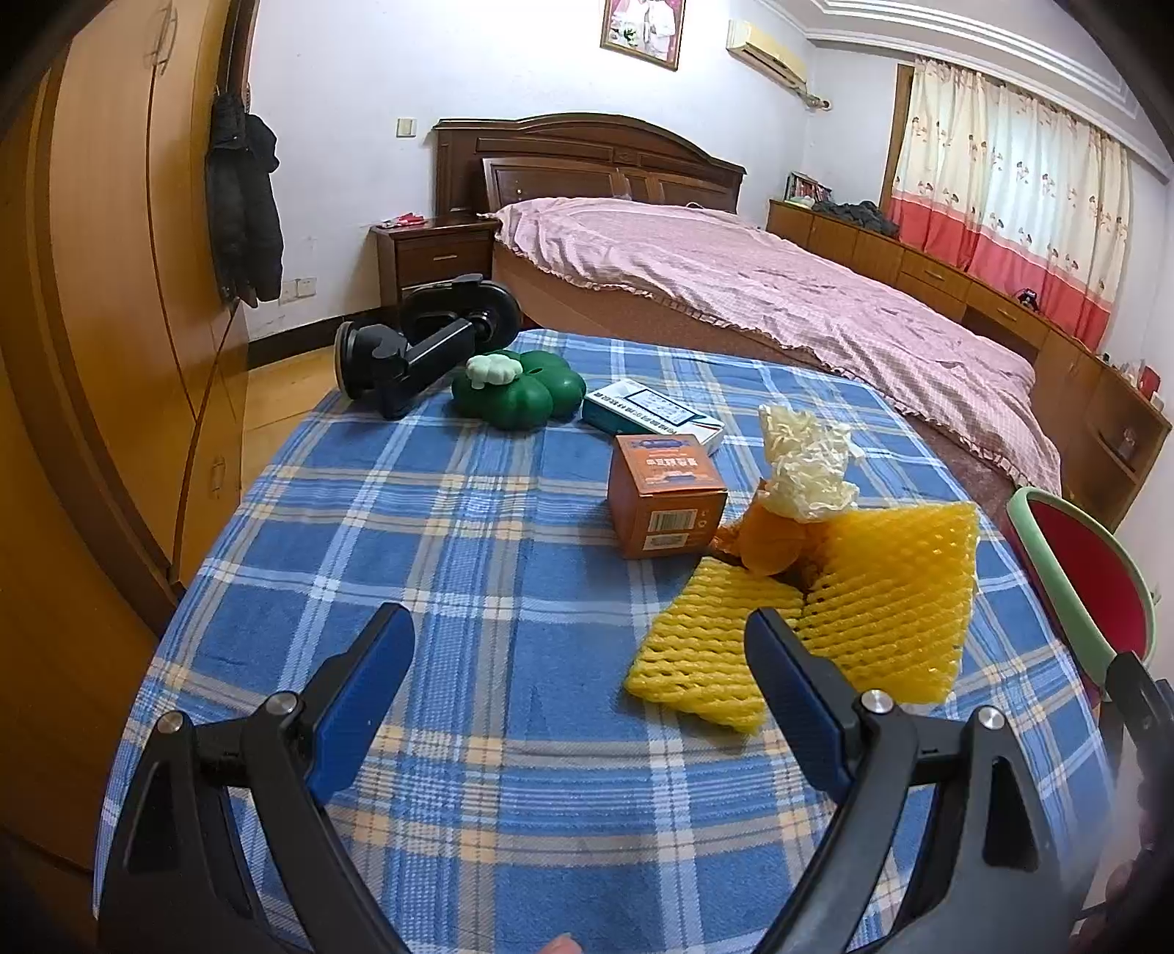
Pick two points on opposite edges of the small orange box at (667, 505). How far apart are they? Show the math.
Actual span ≈ 6.0 cm
Edge pixels: (665, 434), (669, 555)
Apparent span = √((669 - 665)² + (555 - 434)²) = 121 px
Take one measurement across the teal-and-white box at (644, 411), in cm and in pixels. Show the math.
Actual span ≈ 9.6 cm
Edge pixels: (585, 399), (723, 427)
Apparent span = √((723 - 585)² + (427 - 399)²) = 141 px
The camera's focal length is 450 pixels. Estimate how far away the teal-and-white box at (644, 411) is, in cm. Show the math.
Distance from the camera = focal length × actual span / apparent span = 450 × 9.6 / 141 = 30.6 cm
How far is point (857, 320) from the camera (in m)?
0.996
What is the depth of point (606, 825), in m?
0.122
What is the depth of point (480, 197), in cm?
166.6
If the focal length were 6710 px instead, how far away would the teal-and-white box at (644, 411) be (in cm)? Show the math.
Distance from the camera = focal length × actual span / apparent span = 6710 × 9.6 / 141 = 456.9 cm
